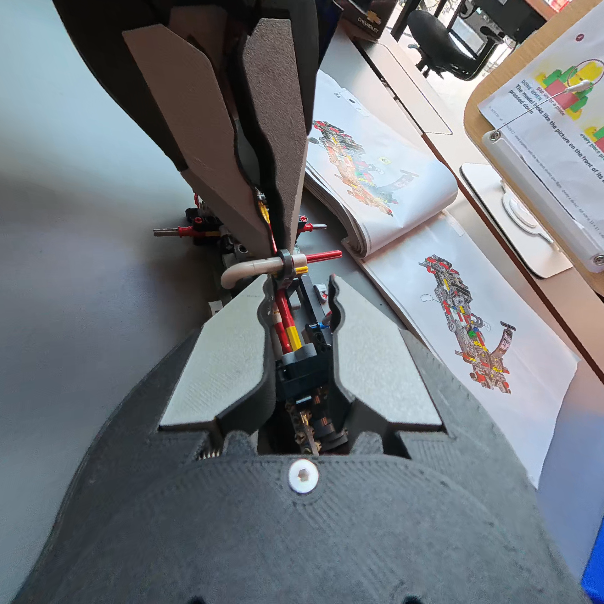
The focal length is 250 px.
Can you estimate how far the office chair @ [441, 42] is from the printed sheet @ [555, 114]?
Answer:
215.9 cm.
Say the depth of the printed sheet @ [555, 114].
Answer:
30.0 cm.
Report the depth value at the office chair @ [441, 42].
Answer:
169.9 cm.
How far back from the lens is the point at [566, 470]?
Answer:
23.9 cm.
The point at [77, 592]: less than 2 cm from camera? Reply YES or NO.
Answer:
NO.
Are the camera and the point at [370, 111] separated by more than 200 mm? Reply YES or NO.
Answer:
YES.
